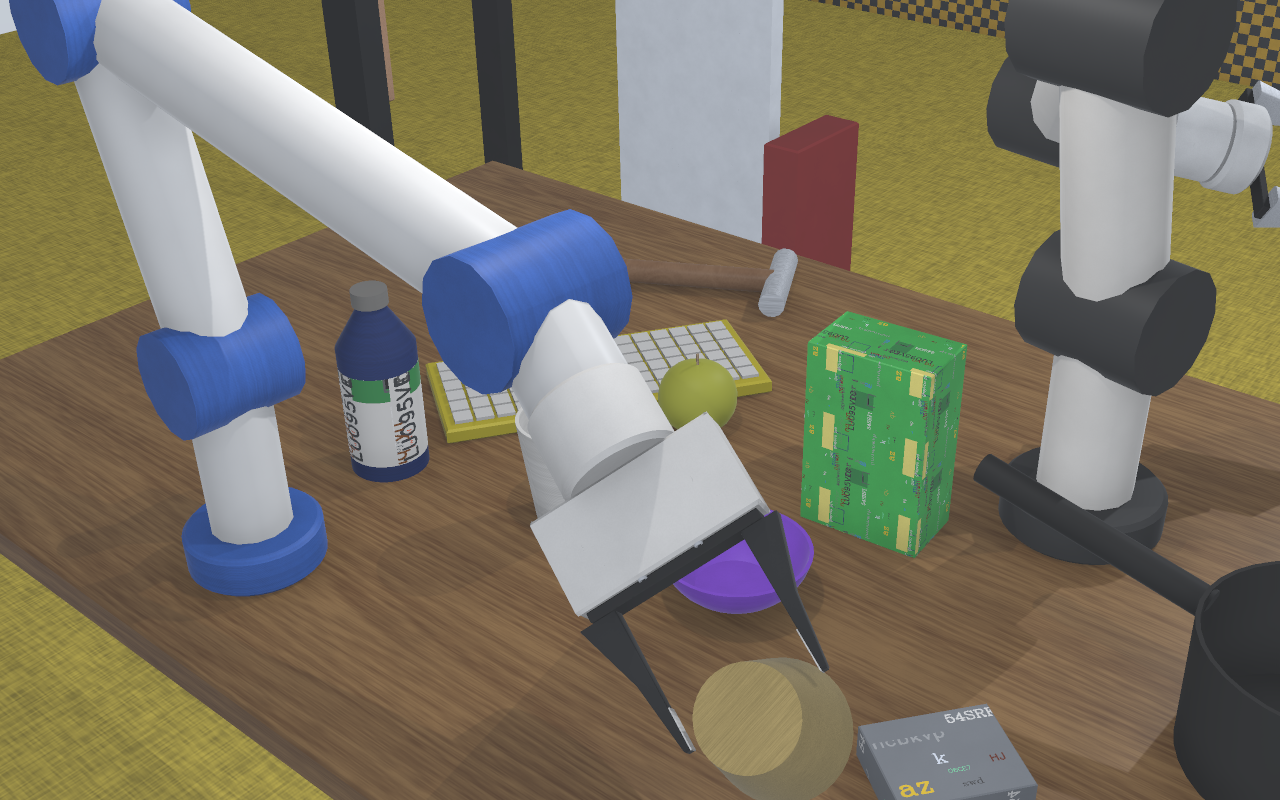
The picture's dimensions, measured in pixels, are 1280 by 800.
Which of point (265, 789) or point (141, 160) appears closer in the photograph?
point (141, 160)

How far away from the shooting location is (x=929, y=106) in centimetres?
421.3

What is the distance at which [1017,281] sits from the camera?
3180 millimetres

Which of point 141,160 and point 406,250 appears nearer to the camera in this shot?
point 406,250

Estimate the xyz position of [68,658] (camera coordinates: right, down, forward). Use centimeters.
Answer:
(-86.2, 39.0, 213.6)

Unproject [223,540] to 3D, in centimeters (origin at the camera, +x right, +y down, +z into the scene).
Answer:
(-31.3, 10.5, 106.3)

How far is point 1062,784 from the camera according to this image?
0.882m

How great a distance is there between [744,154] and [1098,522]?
214.0cm

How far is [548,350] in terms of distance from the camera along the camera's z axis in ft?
2.477

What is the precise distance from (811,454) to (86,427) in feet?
2.160

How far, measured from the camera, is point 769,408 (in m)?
1.283

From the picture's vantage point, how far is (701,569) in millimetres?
1071

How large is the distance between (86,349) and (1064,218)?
37.46 inches

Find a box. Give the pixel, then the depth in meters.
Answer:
(881, 431), 1.050 meters

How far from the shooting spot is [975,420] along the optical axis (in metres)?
1.257

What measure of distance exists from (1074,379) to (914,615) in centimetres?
20.8

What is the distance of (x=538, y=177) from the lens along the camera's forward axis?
5.851 feet

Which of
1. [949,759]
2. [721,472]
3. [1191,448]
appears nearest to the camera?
[721,472]
